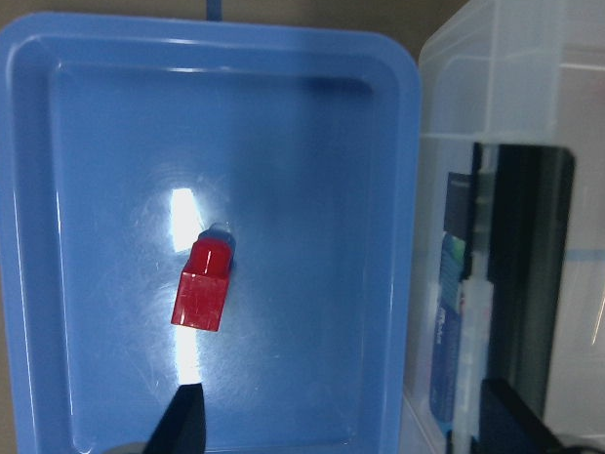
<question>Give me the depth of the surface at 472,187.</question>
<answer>17.3 centimetres</answer>
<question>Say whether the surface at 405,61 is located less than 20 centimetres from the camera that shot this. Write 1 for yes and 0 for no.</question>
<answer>0</answer>
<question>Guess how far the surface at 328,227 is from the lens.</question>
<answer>32.8 centimetres</answer>
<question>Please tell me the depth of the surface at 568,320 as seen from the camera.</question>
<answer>36.5 centimetres</answer>
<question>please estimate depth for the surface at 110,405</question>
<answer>33.0 centimetres</answer>
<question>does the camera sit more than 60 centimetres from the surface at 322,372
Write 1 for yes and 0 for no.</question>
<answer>0</answer>
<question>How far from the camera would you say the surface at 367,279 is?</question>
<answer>33.5 centimetres</answer>
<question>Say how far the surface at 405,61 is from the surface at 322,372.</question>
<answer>23.0 centimetres</answer>
